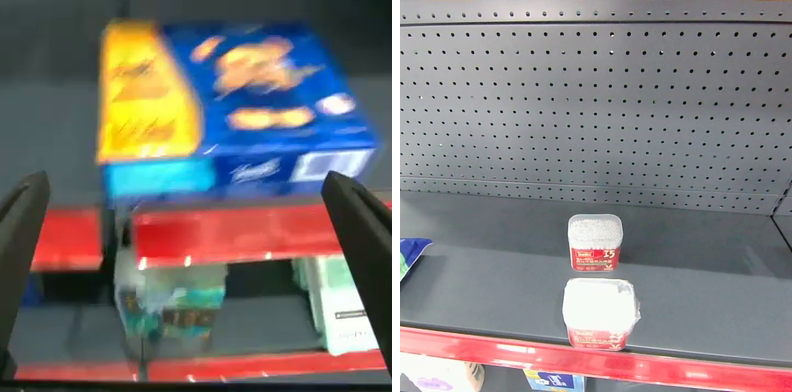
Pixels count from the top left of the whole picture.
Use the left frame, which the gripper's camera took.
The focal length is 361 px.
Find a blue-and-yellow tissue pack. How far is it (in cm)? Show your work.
Position in the image: (229, 104)
Endpoints: (99, 115), (353, 97)
Apparent span = √((353 − 99)² + (115 − 97)²) = 255 px
True span ≈ 15.4 cm
Depth = focal length × true span / apparent span = 361 × 15.4 / 255 = 21.8 cm
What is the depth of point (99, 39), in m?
0.35
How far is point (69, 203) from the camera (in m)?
0.23
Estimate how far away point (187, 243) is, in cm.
23.8
